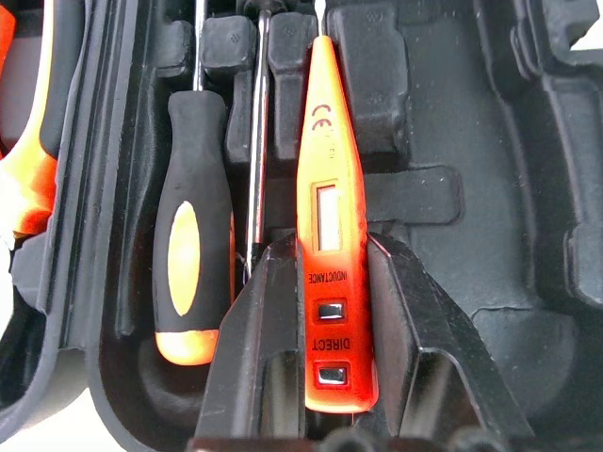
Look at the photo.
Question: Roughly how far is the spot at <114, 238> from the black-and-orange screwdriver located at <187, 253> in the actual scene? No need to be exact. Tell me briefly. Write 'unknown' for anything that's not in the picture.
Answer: Roughly 0.02 m in a straight line.

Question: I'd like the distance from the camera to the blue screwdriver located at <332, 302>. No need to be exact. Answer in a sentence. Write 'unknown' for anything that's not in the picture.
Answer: unknown

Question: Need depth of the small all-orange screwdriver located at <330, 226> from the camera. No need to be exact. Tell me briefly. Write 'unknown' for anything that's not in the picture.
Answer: Approximately 0.09 m.

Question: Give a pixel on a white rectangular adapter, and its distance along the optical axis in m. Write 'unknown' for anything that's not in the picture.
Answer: unknown

